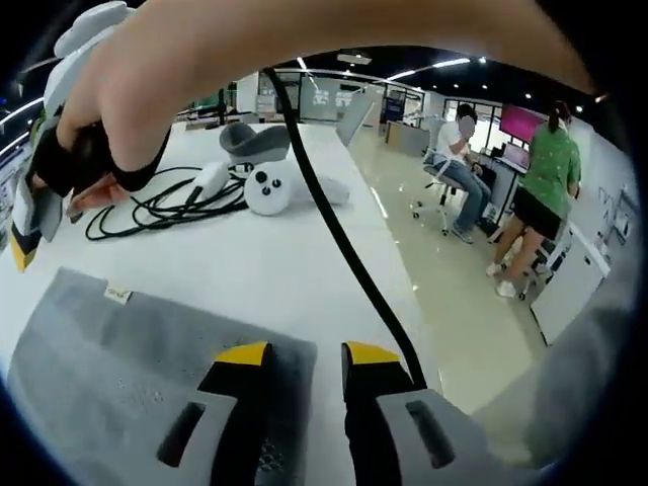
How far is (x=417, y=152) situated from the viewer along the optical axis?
3.87 meters

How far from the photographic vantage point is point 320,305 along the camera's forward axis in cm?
15.6

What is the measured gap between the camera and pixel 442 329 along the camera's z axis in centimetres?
98.8

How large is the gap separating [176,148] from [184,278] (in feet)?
2.50

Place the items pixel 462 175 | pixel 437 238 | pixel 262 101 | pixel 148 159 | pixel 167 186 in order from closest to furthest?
pixel 148 159, pixel 167 186, pixel 462 175, pixel 437 238, pixel 262 101

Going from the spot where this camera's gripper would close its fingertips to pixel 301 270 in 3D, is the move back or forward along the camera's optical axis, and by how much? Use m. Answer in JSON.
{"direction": "forward", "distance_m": 0.060}

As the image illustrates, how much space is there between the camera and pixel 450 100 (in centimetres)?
390.9

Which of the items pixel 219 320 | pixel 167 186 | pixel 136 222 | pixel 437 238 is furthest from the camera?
pixel 437 238

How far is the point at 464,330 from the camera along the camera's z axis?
972 mm

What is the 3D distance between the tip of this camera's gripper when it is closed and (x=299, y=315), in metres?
0.03

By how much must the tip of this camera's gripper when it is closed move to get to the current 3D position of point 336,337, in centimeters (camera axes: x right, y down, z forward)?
(1.6, 1.1, 1.0)

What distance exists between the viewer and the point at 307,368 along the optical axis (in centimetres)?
11.5

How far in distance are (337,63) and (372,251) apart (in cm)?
584.6

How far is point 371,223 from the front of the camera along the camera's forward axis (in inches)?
10.19

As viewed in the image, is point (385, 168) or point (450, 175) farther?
point (385, 168)

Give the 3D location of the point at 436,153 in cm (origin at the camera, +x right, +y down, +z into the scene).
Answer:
(109.6, -84.2, 159.2)

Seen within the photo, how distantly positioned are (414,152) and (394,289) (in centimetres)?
469.4

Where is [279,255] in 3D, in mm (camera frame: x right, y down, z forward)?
(-34, 9, 198)

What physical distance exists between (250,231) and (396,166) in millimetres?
3468

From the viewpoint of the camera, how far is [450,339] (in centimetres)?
93.5

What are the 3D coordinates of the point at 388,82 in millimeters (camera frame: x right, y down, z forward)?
(1892, -4287, 4173)

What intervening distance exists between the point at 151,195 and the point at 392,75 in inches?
244.28

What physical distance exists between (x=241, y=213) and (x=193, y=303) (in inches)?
5.58

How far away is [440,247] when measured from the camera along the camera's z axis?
159.5 centimetres

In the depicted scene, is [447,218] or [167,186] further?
[447,218]

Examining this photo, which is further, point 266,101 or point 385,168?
point 266,101

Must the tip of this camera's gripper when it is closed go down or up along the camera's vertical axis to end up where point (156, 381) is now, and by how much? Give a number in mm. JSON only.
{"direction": "down", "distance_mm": 34}
